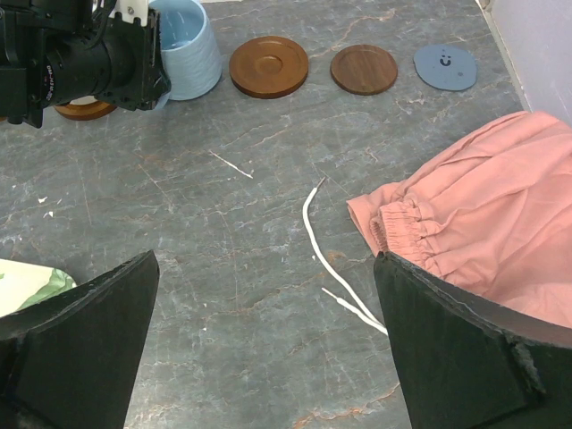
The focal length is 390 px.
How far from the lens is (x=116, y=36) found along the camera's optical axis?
1.127ft

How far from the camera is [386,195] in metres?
0.436

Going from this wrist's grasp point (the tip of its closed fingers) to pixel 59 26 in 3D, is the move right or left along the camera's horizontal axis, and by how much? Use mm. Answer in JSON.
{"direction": "left", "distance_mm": 153}

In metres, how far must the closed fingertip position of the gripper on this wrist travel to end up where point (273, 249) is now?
0.270

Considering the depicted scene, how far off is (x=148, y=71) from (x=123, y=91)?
3.4 centimetres

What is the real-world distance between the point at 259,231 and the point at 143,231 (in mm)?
132

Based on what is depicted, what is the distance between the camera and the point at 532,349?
0.206ft

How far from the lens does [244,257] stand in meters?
0.414

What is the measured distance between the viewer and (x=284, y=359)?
0.367 meters

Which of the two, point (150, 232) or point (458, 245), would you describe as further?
point (150, 232)

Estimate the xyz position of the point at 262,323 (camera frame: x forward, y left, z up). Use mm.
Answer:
(383, 24, -108)

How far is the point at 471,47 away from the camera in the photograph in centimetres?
55.0

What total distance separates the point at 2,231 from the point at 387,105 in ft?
1.623

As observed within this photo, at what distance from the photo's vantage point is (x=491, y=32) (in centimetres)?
56.6

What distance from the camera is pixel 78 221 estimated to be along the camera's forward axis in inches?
17.20

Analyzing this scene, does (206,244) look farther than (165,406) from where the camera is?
Yes

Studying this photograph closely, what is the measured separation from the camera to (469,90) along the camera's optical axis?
20.29 inches

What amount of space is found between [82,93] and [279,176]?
8.81 inches

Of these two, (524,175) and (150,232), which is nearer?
(524,175)

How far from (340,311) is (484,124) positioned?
0.302 m

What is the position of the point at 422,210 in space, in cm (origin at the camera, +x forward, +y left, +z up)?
(39.0, -13.5, 0.4)

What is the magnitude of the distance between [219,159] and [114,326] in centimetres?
38.2

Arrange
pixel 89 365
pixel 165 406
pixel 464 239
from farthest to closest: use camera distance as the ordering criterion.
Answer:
pixel 464 239, pixel 165 406, pixel 89 365

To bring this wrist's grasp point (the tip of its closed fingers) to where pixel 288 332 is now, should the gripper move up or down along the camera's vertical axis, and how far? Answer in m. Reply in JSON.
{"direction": "down", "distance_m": 0.099}

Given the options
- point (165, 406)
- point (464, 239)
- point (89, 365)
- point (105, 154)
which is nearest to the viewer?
point (89, 365)

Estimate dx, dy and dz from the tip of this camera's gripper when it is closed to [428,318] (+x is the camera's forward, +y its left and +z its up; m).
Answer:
(-0.048, -0.045, -0.010)

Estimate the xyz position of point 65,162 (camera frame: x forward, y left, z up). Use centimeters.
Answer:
(47.4, 27.8, 6.6)
